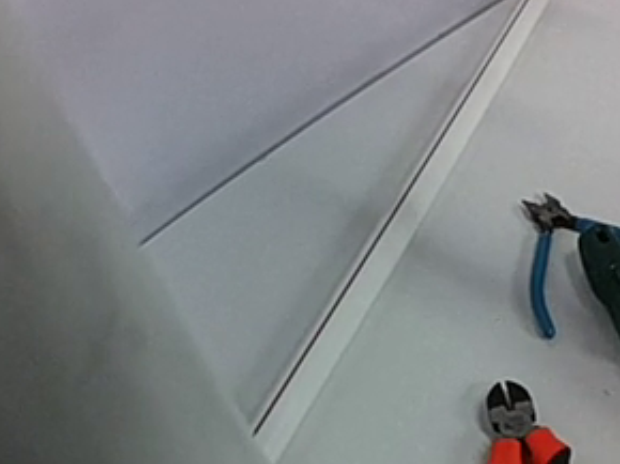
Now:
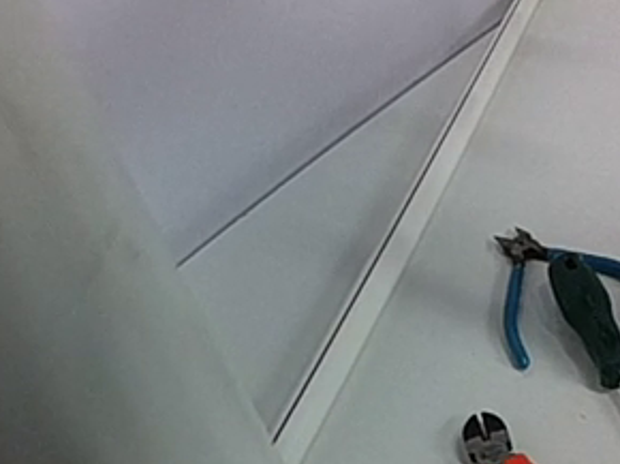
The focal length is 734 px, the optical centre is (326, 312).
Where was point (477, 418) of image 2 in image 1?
[501, 386]
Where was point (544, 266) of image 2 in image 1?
[573, 235]
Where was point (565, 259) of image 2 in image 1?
[597, 231]
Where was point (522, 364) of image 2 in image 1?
[548, 334]
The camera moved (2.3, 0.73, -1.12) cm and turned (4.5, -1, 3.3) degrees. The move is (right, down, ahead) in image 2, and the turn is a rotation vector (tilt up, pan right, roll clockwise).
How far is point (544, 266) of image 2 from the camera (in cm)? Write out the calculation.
Same point in image 1: (573, 235)
Lens distortion: too large to triangulate
Depth by eye ≈ 48.3 cm
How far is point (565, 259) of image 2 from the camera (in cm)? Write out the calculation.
Same point in image 1: (597, 231)
Lens distortion: too large to triangulate
Depth by eye ≈ 44.0 cm
